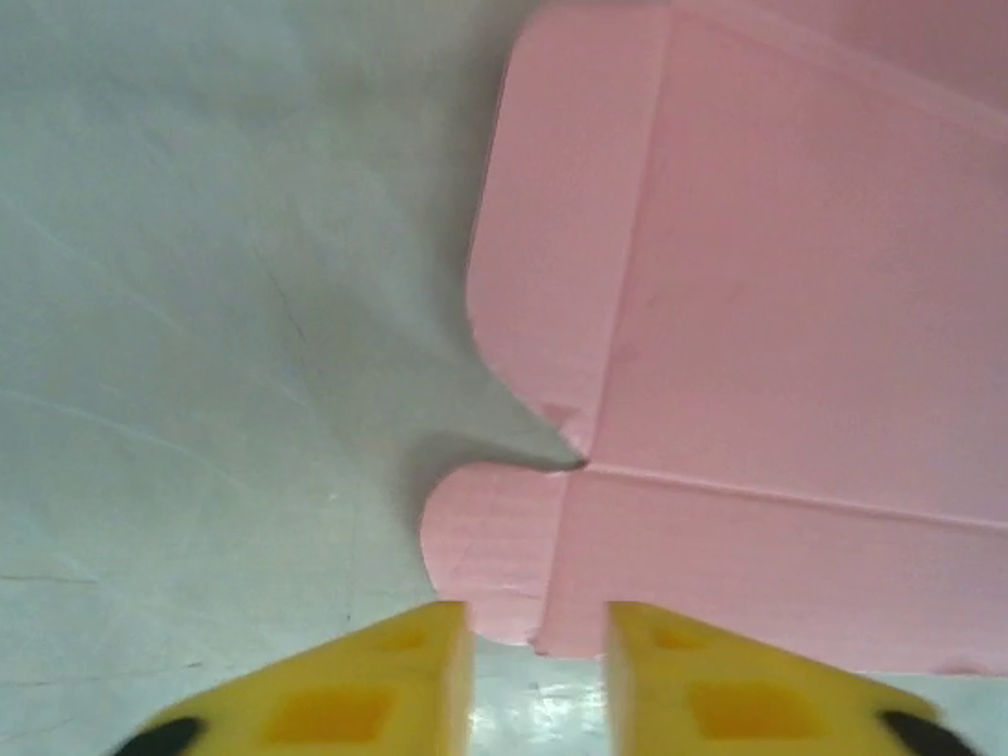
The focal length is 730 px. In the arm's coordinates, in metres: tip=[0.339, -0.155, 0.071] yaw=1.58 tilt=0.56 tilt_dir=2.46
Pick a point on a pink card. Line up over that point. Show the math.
Pink card: at (802, 249)
Where the gripper would land: (436, 540)
Offset right in the image: about 0.086 m
Offset up in the image: about 0.059 m
Image right, in the arm's axes = (cos(yaw), sin(yaw)) = (cos(1.58), sin(1.58)) = (-0.009, 1.000)
Image up, in the arm's axes = (-sin(yaw), cos(yaw)) = (-1.000, -0.009)
Move = offset right * image right + offset up * image up = 0.086 * (-0.009, 1.000) + 0.059 * (-1.000, -0.009) = (-0.060, 0.085) m
New position = tip + move = (0.339, -0.155) + (-0.060, 0.085) = (0.279, -0.070) m
Length of the move = sqrt((-0.060)^2 + 0.085^2) = 0.104 m
Lined up to begin with (within 0.02 m)? 0.104 >= 0.02, so no
